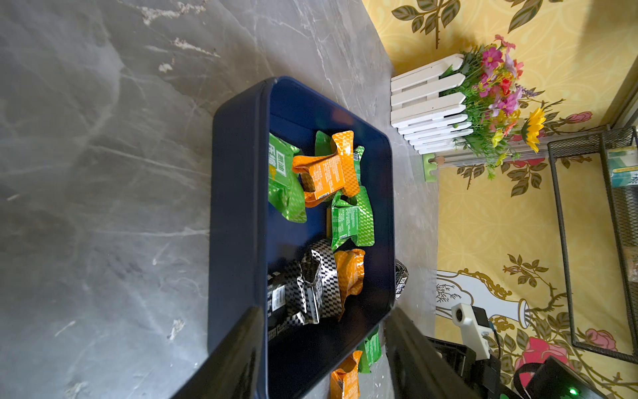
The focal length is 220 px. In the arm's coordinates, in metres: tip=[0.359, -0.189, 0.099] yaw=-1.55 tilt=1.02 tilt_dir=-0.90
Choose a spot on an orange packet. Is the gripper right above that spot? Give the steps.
Orange packet: at (344, 377)
Where the gripper would land: (244, 291)
Offset right in the picture ≈ 0.137 m
Offset up in the picture ≈ -0.126 m
Picture right, in the arm's axes = (cos(yaw), sin(yaw)) = (cos(-1.55), sin(-1.55)) = (0.021, -1.000)
Picture up, in the arm's axes = (-sin(yaw), cos(yaw)) = (1.000, 0.021)
Move = offset right × picture right + offset up × picture up = 0.137 × (0.021, -1.000) + (-0.126) × (1.000, 0.021) = (-0.123, -0.140) m
Goal = tip + move = (0.359, -0.189) + (-0.123, -0.140) = (0.236, -0.329) m
Distance to move = √((-0.123)² + (-0.140)²) = 0.186 m
Lined up (within 0.02 m)? 0.186 ≥ 0.02, so no
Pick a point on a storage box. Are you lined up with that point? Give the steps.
Storage box: at (258, 241)
Where the gripper would land: (244, 291)
Offset right in the picture ≈ -0.001 m
Offset up in the picture ≈ 0.028 m
Picture right, in the arm's axes = (cos(yaw), sin(yaw)) = (cos(-1.55), sin(-1.55)) = (0.021, -1.000)
Picture up, in the arm's axes = (-sin(yaw), cos(yaw)) = (1.000, 0.021)
Move = offset right × picture right + offset up × picture up = -0.001 × (0.021, -1.000) + 0.028 × (1.000, 0.021) = (0.028, 0.002) m
Goal = tip + move = (0.359, -0.189) + (0.028, 0.002) = (0.387, -0.187) m
Distance to move = √(0.028² + 0.002²) = 0.028 m
Lined up (within 0.02 m)? 0.028 ≥ 0.02, so no
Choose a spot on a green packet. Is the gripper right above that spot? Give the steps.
Green packet: at (286, 198)
Where the gripper would land: (244, 291)
Offset right in the picture ≈ 0.052 m
Offset up in the picture ≈ 0.053 m
Picture right, in the arm's axes = (cos(yaw), sin(yaw)) = (cos(-1.55), sin(-1.55)) = (0.021, -1.000)
Picture up, in the arm's axes = (-sin(yaw), cos(yaw)) = (1.000, 0.021)
Move = offset right × picture right + offset up × picture up = 0.052 × (0.021, -1.000) + 0.053 × (1.000, 0.021) = (0.054, -0.051) m
Goal = tip + move = (0.359, -0.189) + (0.054, -0.051) = (0.413, -0.240) m
Distance to move = √(0.054² + (-0.051)²) = 0.074 m
Lined up (within 0.02 m)? 0.074 ≥ 0.02, so no
